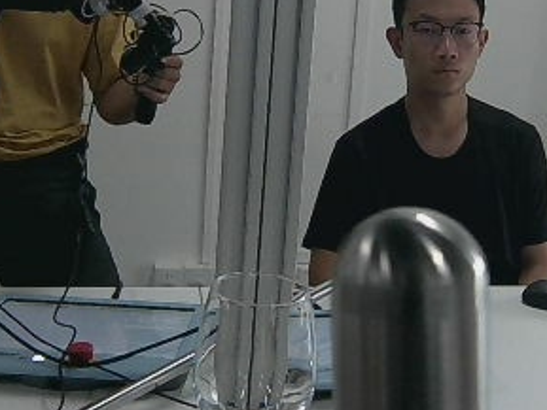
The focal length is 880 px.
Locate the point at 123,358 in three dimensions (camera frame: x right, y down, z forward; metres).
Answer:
(-0.178, 0.184, 1.096)

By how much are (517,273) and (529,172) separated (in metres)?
0.204

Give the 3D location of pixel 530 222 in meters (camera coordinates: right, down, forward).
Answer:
(0.514, 0.035, 1.728)

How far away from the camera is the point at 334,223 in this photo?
68.40 inches

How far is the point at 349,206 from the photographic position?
1732mm

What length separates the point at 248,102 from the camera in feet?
2.148

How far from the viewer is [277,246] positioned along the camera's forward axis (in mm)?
683

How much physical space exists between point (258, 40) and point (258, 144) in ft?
0.254

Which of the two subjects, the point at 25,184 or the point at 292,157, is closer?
the point at 292,157

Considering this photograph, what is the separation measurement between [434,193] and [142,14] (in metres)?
0.712

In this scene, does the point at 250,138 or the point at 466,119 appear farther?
the point at 466,119

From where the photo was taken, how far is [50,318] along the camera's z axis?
1.218 metres

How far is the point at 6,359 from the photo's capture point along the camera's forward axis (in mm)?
1097

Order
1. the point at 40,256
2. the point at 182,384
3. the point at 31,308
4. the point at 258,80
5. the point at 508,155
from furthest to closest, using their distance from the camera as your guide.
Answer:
the point at 508,155 > the point at 40,256 > the point at 31,308 > the point at 182,384 > the point at 258,80

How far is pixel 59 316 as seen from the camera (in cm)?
122.6

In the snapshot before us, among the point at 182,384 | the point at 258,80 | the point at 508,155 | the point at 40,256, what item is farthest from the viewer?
the point at 508,155

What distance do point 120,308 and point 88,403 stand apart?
0.241 meters

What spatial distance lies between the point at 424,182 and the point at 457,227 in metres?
1.620

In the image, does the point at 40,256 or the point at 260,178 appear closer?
the point at 260,178

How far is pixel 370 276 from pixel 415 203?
1.610 m

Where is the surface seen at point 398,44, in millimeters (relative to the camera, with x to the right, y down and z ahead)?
(251, -324, 1743)

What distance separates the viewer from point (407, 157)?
1.733 meters

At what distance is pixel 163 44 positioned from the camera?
1.327m
